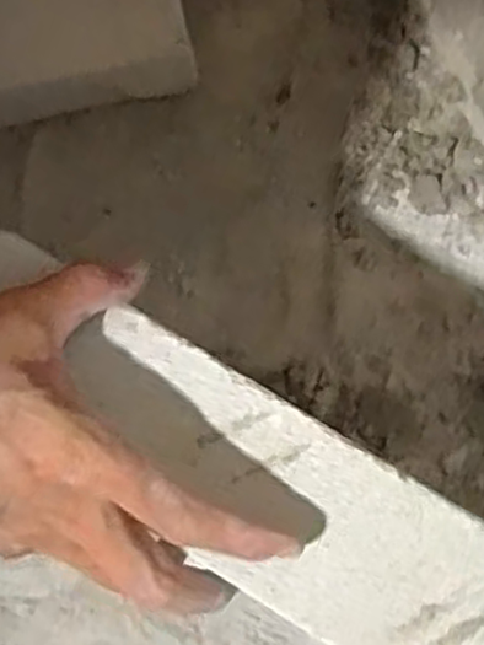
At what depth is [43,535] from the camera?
34.2cm

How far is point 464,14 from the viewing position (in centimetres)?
54.7

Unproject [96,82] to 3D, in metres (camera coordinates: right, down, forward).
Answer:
(-0.093, -0.153, 0.530)

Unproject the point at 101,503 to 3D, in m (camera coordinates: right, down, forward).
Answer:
(-0.053, 0.067, 0.328)

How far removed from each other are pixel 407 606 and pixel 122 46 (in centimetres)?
34.9

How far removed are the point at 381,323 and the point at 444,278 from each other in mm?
52

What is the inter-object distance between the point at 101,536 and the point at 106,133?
0.337 meters

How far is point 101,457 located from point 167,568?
0.056 meters

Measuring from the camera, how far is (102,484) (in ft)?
1.057

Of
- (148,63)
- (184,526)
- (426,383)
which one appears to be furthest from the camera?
(426,383)

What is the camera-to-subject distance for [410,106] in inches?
23.01

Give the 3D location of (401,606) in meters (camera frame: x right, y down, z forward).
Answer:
(0.064, 0.113, 0.353)

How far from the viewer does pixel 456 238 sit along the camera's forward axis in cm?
57.1

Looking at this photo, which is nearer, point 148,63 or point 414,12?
point 148,63

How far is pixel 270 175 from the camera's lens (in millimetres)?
579

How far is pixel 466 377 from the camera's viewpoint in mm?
567

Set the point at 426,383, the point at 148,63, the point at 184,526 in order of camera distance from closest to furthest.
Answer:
the point at 184,526 → the point at 148,63 → the point at 426,383

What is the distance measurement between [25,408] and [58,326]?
40mm

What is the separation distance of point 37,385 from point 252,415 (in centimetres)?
9.1

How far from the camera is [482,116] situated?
572 millimetres

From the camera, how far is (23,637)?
54.9cm

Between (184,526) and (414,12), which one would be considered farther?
(414,12)

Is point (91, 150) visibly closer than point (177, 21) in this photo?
No
